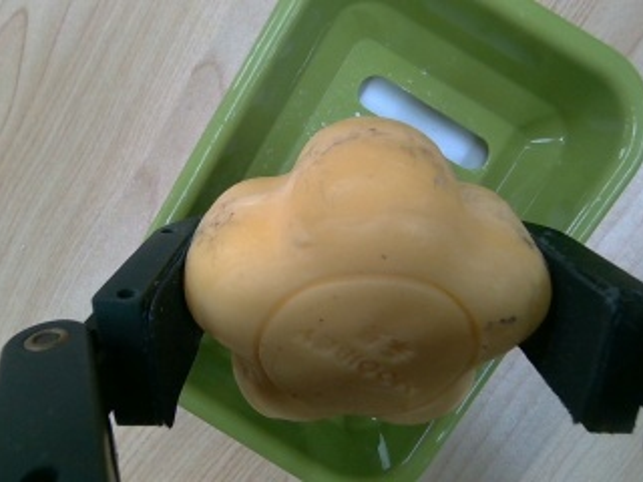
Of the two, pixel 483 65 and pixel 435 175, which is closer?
pixel 435 175

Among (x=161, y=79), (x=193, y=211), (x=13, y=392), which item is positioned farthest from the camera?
(x=161, y=79)

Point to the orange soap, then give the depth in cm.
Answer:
[366,280], 5.9 cm

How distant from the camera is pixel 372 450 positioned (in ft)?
0.383

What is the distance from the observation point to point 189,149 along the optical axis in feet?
0.473

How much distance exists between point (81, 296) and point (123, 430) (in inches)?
1.97

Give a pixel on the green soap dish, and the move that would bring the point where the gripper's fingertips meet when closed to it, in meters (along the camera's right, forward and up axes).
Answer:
[587,111], offset (0.059, -0.005, 0.039)

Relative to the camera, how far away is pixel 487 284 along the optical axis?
64 mm

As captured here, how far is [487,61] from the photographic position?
0.116m

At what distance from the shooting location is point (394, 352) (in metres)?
0.065

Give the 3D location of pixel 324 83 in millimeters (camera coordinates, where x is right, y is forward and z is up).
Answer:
(1, 125, 45)

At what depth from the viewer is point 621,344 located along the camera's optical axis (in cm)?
6.3

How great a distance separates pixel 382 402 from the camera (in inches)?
2.88

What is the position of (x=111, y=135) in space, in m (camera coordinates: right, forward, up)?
(-0.070, 0.144, 0.035)

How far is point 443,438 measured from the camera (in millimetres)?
111

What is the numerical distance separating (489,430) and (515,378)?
2.0 centimetres

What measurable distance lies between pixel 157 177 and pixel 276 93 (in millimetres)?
55

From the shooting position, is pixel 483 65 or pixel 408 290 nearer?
pixel 408 290

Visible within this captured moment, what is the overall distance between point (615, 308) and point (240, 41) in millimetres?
127
